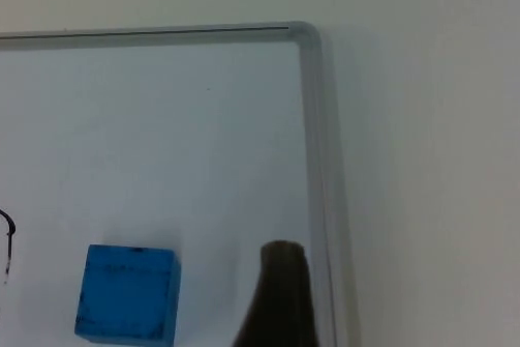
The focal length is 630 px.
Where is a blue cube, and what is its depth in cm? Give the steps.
Location: (129, 295)
Edges: (80, 291), (177, 300)
Apparent span = √((177 − 80)² + (300 − 291)²) = 97 px
Real span ≈ 5.7 cm
Distance = focal length × real span ÷ apparent span = 630 × 5.7 ÷ 97 = 37.0 cm
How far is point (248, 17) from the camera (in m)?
0.502
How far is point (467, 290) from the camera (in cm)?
39.5
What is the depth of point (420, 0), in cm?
49.9
